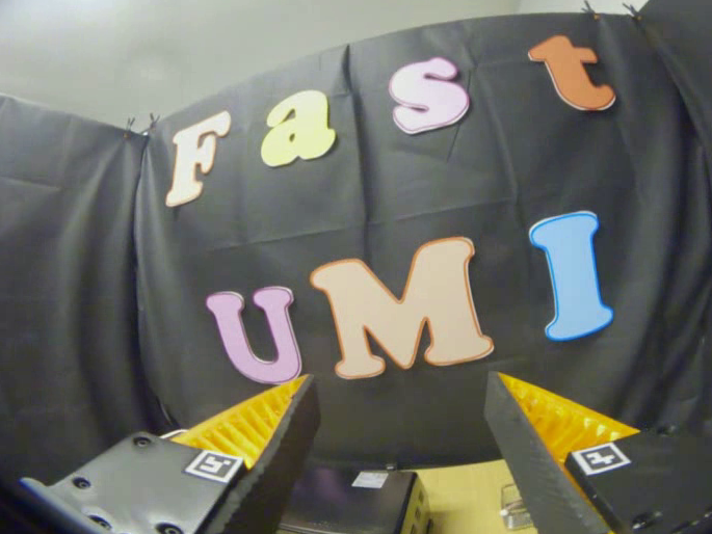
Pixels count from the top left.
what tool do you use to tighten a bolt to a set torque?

a torque wrench

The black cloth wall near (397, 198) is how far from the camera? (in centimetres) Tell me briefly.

About 72.0 centimetres.

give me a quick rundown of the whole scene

A black cloth backdrop hangs across the view with big colourful cutout letters on it in two rows. Two gripper fingers with black and yellow parts and square markers reach in from the bottom corners. Between them there's a black box-shaped object on a light wood surface.

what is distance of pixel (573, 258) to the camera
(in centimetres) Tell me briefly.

About 60.3 centimetres.

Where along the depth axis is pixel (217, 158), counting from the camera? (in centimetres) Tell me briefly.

The camera is 92.3 centimetres from pixel (217, 158).

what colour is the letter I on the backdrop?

The letter I is blue.

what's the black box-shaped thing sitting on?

It's sitting on a pale wooden surface.

